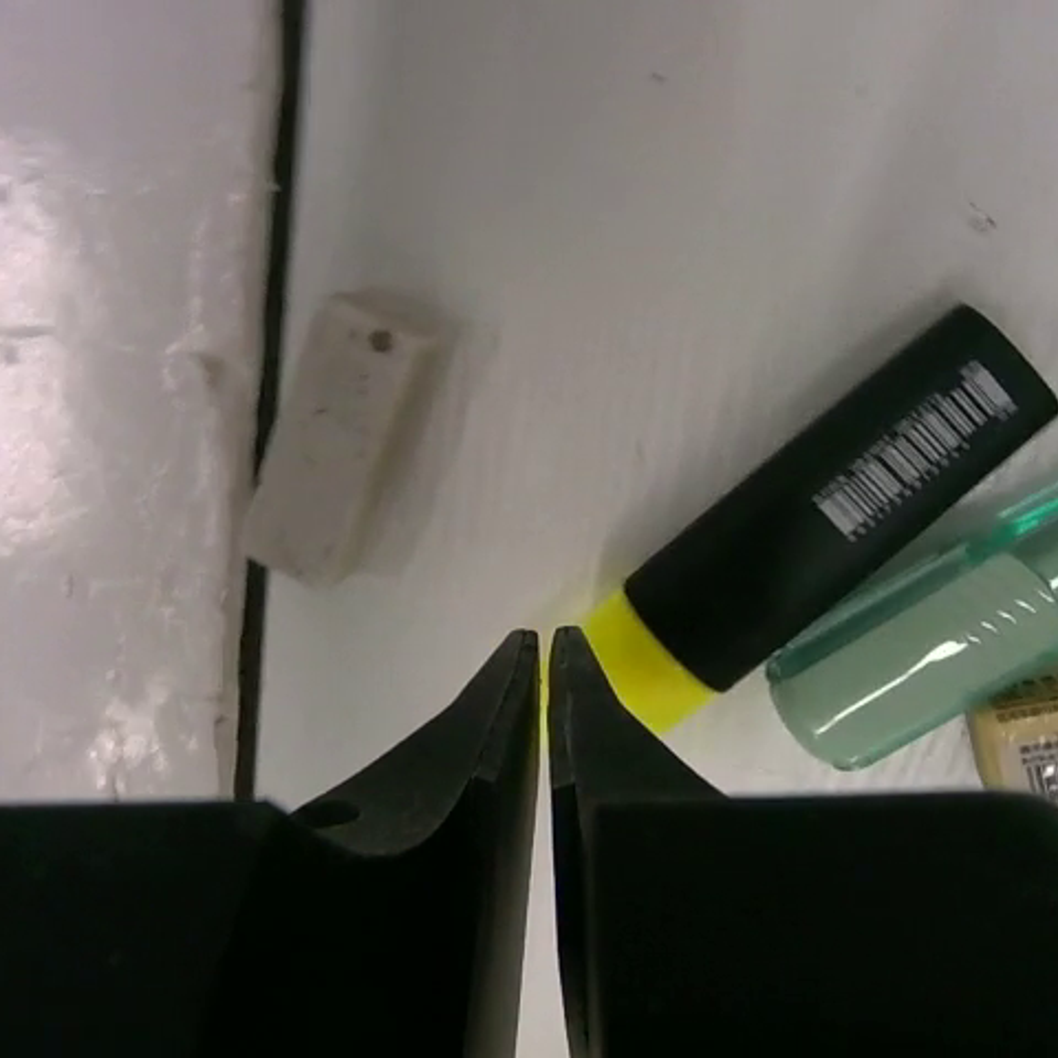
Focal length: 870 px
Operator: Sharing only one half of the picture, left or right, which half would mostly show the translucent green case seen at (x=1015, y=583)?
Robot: right
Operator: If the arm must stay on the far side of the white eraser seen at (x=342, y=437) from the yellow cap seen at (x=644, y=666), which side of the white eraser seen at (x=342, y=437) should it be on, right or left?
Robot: left
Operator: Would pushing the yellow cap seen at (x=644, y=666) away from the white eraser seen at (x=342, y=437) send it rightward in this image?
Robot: yes
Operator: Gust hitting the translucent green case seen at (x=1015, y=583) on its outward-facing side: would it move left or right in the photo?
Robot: left
